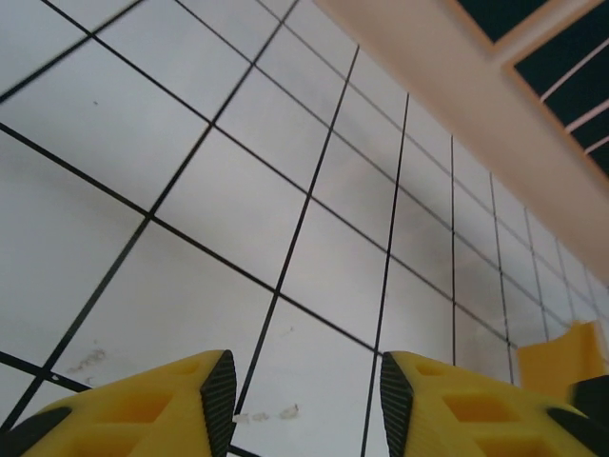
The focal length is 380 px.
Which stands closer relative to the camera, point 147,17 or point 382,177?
point 147,17

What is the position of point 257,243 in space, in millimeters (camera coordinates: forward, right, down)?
(275, -33, 9)

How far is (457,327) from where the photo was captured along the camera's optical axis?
383 millimetres

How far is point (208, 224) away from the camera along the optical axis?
0.26 meters

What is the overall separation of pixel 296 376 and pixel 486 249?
0.36 meters

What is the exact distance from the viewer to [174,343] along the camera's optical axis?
21.2 centimetres

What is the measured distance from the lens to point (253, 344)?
0.790ft

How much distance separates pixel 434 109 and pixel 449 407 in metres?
0.58

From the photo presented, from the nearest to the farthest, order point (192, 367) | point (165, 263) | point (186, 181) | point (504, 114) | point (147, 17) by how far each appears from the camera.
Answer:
point (192, 367)
point (165, 263)
point (186, 181)
point (147, 17)
point (504, 114)

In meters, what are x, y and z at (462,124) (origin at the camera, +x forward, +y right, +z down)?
(0.593, 0.254, -0.169)

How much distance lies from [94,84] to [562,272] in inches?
28.37

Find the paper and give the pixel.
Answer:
[561, 357]

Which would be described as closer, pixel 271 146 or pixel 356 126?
pixel 271 146

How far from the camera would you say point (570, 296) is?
0.61 metres

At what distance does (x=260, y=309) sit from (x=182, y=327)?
5.5 centimetres

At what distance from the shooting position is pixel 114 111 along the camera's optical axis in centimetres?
24.9

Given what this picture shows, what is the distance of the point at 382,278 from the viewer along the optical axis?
343mm

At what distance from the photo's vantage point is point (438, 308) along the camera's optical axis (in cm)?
37.7
